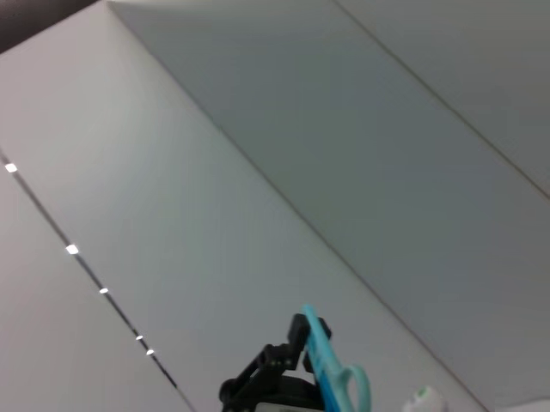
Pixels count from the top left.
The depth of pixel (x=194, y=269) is 0.918 m.
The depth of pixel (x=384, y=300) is 0.906 m.
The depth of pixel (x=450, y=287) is 0.753 m.
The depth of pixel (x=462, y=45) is 0.538 m.
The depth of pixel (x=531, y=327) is 0.673 m.
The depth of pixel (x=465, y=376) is 0.847 m.
